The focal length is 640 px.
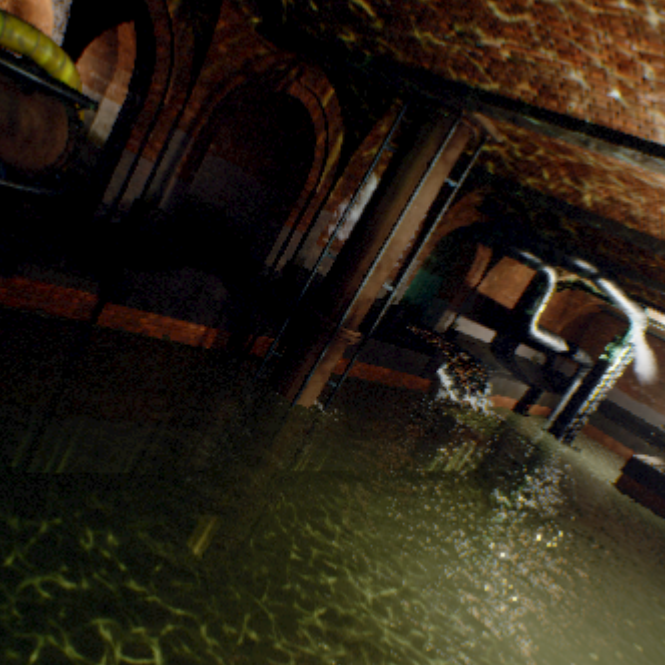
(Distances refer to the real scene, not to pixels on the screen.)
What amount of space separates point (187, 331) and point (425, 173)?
16.6ft

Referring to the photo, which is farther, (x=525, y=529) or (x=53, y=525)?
(x=525, y=529)

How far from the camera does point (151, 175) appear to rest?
480 inches

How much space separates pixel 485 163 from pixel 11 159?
977 cm

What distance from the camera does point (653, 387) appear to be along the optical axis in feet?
114

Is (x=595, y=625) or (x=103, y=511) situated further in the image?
(x=595, y=625)

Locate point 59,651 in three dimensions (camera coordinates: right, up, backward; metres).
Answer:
(-4.10, -4.78, -8.91)

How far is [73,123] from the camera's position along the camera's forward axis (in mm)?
6956

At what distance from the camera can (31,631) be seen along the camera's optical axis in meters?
8.85

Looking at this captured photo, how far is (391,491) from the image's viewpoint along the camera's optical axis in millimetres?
21536

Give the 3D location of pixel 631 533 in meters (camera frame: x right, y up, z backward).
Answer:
(9.77, -6.78, -22.94)

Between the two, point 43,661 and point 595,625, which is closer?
point 43,661

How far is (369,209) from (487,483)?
2026 centimetres

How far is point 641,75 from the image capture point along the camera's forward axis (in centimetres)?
667

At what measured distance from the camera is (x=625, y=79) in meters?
6.86

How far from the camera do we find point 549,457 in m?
26.7

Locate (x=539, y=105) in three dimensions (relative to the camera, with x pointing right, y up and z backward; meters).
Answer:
(2.38, 2.69, -8.19)

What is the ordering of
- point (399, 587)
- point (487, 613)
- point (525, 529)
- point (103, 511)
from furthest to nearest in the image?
point (525, 529) → point (487, 613) → point (399, 587) → point (103, 511)

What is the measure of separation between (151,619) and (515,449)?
23.6m

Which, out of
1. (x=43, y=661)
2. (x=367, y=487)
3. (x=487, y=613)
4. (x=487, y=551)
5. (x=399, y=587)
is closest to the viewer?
(x=43, y=661)

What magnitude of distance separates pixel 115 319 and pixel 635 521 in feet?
64.3

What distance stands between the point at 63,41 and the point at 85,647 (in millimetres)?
13205

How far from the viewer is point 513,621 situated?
63.1 ft
